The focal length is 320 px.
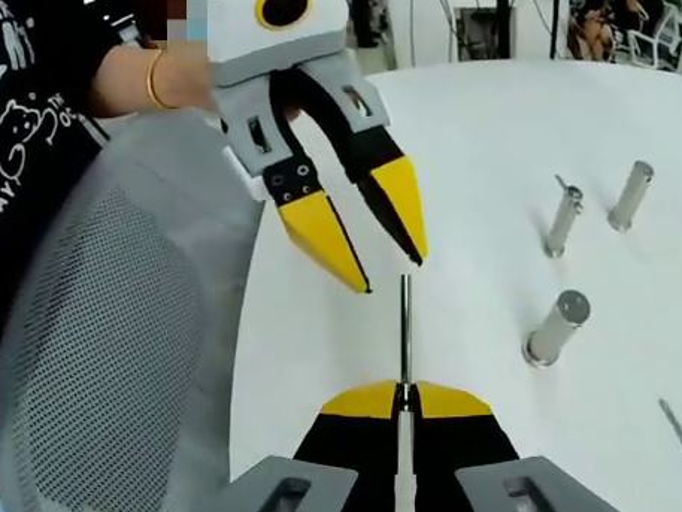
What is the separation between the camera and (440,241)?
240 millimetres

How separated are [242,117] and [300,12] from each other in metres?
0.059

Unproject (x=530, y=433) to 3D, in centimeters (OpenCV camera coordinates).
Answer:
(10.5, 10.7, 13.9)

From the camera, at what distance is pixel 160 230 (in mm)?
264

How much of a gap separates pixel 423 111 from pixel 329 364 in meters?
0.325

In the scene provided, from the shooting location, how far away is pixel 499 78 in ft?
1.279

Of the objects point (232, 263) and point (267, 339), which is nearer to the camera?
point (267, 339)

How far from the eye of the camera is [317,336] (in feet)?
0.721

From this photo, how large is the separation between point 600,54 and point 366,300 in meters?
2.214

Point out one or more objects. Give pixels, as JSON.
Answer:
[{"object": "cotter pin", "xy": [403, 326]}]

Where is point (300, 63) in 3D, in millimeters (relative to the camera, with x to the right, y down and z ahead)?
(-26, -106, 152)

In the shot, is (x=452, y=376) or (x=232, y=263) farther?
(x=232, y=263)

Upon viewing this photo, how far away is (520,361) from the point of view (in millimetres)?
167

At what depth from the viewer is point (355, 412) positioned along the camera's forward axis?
85 millimetres

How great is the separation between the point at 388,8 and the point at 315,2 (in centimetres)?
195.9

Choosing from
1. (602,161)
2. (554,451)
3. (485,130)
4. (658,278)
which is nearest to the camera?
(554,451)

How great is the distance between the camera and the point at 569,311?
117mm

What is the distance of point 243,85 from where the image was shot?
14.5 cm
